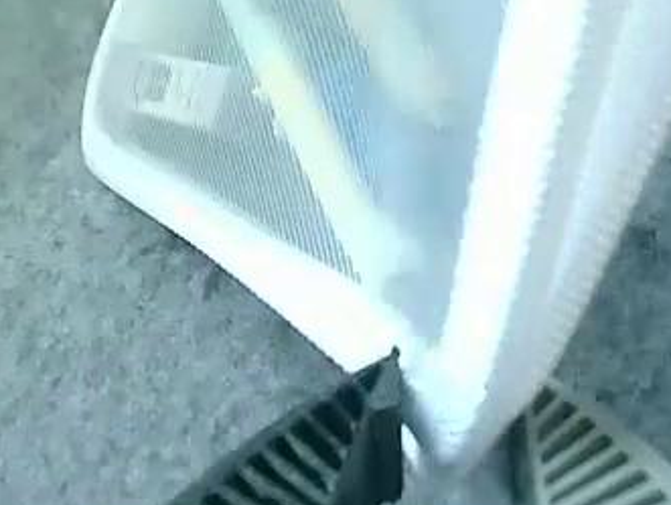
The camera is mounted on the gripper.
**Question:** Estimate the real-world distance between point [3, 177] and point [631, 86]. Give it in mm. Number only.
**Answer:** 240

**Question:** Estimate depth: point [369, 92]. Give it in mm. Number only.
**Answer:** 214

**Question:** Tell me the distance between the camera and point [234, 366]. Give it in mm. Number only.
**Answer:** 232

